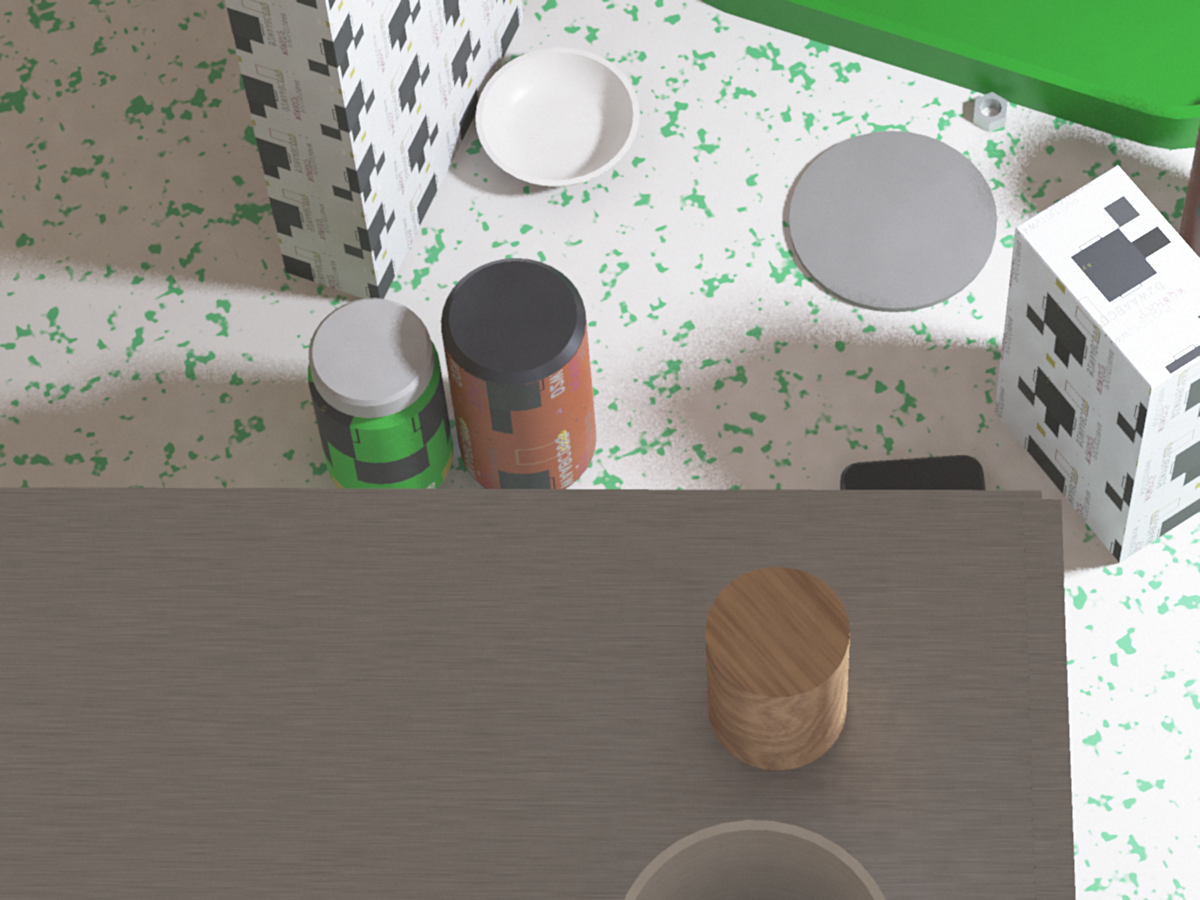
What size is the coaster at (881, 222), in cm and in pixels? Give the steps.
Actual size: about 10.1 cm
Opposite edges: (789, 222), (996, 222)
Apparent size = 996 - 789 = 207 px
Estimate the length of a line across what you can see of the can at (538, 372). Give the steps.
Actual size: about 6.4 cm
Opposite edges: (449, 381), (590, 368)
Apparent size = sqrt((590 - 449)^2 + (381 - 368)^2) = 142 px
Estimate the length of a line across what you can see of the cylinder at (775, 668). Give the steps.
Actual size: about 4.3 cm
Opposite edges: (707, 668), (847, 668)
Apparent size = 847 - 707 = 140 px
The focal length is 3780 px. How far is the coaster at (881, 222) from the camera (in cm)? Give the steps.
Distance from the camera = focal length * actual size / apparent size = 3780 * 10.1 / 207 = 184.4 cm
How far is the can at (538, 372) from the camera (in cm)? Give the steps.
Distance from the camera = focal length * actual size / apparent size = 3780 * 6.4 / 142 = 170.4 cm
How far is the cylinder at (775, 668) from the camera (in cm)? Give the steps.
Distance from the camera = focal length * actual size / apparent size = 3780 * 4.3 / 140 = 116.1 cm
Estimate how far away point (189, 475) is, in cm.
181.3
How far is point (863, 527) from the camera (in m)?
1.24
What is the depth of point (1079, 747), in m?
1.73
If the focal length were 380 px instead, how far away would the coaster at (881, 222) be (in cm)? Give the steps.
Distance from the camera = focal length * actual size / apparent size = 380 * 10.1 / 207 = 18.5 cm
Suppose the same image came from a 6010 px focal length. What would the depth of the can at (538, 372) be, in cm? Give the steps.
Distance from the camera = focal length * actual size / apparent size = 6010 * 6.4 / 142 = 270.9 cm
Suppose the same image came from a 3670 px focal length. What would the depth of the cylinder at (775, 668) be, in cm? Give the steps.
Distance from the camera = focal length * actual size / apparent size = 3670 * 4.3 / 140 = 112.7 cm
